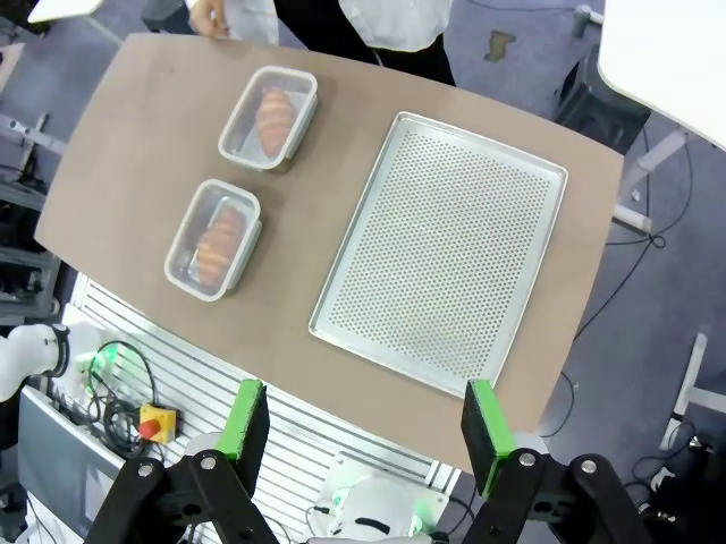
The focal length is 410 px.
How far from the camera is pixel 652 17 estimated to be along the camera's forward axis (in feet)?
2.003

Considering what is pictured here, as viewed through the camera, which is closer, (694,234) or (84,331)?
(84,331)

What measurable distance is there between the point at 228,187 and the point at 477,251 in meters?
0.424

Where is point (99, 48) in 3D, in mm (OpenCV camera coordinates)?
(-1740, -1518, 1987)

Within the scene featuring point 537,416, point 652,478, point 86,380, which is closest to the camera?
point 537,416

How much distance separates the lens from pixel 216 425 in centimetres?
82.3

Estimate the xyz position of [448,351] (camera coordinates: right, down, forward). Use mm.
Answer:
(131, 113, 623)

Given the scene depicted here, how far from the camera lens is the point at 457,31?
63.75 inches

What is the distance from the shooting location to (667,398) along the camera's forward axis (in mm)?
1306

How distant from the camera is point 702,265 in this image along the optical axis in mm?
1324

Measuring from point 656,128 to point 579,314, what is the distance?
1427 mm

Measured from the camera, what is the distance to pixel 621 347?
1361 millimetres

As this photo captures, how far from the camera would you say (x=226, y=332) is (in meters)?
0.690

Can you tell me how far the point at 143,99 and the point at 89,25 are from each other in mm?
2421

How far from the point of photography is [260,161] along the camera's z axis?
0.712m

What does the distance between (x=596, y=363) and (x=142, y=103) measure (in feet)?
5.481

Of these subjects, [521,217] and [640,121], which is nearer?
[521,217]
